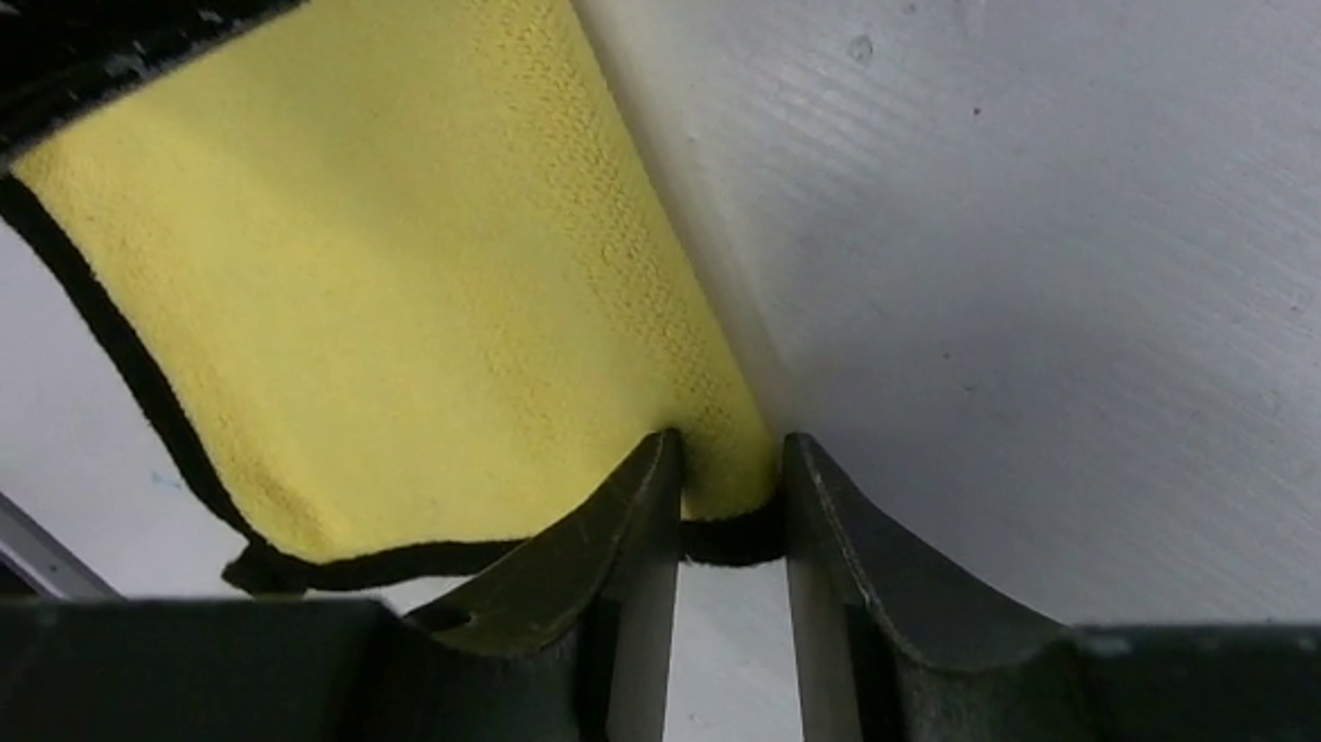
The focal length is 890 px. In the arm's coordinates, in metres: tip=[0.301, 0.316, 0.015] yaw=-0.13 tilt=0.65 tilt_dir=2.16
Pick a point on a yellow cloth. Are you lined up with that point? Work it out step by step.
Yellow cloth: pixel (384, 242)
Spot straight below the gripper: (737, 448)
Offset right in the picture ≈ -0.067 m
Offset up in the picture ≈ 0.030 m
Picture right, in the arm's axes = (cos(yaw), sin(yaw)) = (cos(-0.13), sin(-0.13)) = (0.992, -0.130)
Picture up, in the arm's axes = (-sin(yaw), cos(yaw)) = (0.130, 0.992)
Move = offset right × picture right + offset up × picture up = -0.067 × (0.992, -0.130) + 0.030 × (0.130, 0.992) = (-0.063, 0.038) m
Target = tip + move = (0.301, 0.316) + (-0.063, 0.038) = (0.238, 0.354) m
Length of the move = √((-0.063)² + 0.038²) = 0.074 m
Lined up (within 0.02 m)? 0.074 ≥ 0.02, so no
